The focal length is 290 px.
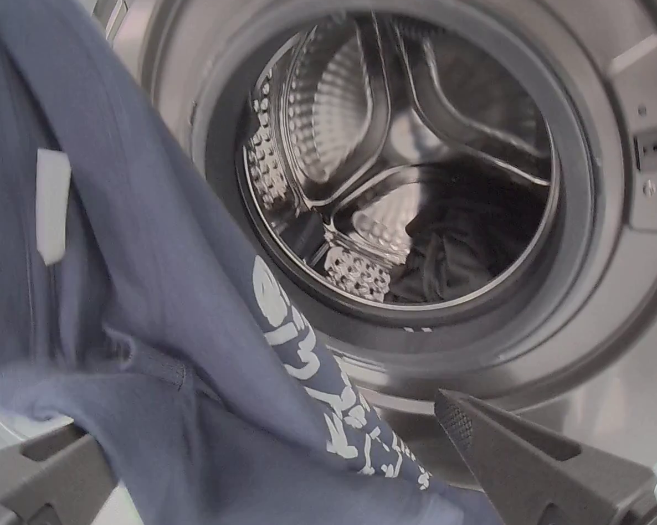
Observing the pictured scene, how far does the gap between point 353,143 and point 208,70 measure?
313 millimetres

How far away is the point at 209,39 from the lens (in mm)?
165

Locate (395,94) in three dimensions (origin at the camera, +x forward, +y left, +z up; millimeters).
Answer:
(376, -102, 241)

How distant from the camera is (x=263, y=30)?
0.143 metres

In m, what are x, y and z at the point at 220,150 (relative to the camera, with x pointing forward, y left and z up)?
(0.242, 0.099, 0.103)

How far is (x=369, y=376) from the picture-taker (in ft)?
1.015

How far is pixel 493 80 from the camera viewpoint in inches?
12.92

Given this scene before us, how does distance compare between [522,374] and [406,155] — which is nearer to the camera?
[522,374]

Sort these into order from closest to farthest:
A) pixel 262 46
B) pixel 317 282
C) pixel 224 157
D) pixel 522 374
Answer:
pixel 262 46, pixel 522 374, pixel 224 157, pixel 317 282

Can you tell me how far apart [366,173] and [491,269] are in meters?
0.260

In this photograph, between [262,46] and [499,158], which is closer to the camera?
[262,46]

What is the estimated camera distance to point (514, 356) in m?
0.205

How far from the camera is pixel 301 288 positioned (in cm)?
35.1

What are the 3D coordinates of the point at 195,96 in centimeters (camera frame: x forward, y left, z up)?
(20.1, 10.9, 13.9)

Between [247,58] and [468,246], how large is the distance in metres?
0.302

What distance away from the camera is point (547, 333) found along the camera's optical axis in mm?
182

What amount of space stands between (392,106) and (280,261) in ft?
0.909

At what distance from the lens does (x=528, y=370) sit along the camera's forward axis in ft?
0.677

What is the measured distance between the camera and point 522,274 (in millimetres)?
232

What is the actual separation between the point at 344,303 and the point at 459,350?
0.148m

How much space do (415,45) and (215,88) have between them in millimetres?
313

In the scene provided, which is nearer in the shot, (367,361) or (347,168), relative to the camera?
(367,361)

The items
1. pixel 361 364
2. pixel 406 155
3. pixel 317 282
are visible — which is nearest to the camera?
pixel 361 364
